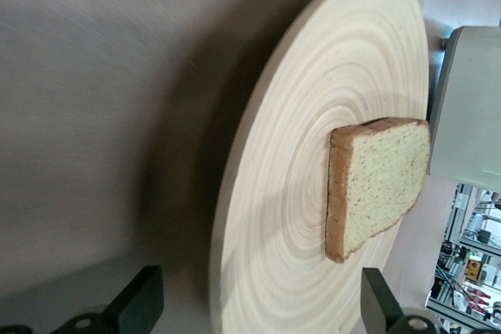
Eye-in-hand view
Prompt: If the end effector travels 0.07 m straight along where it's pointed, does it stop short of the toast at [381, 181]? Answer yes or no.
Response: yes

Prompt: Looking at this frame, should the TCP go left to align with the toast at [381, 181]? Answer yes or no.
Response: no

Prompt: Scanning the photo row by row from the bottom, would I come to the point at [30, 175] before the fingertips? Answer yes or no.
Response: no

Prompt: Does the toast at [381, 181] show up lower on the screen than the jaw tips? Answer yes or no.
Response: no

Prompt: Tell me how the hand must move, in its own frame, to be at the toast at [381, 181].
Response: right 0.093 m, then up 0.032 m, then forward 0.125 m

